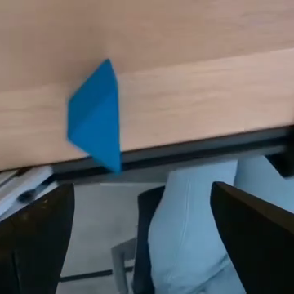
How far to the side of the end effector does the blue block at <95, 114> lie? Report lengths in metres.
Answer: left 0.018 m
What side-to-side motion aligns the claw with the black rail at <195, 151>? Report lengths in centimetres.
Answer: right 3.6 cm
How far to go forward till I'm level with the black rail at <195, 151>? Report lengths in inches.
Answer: approx. 1.8 in
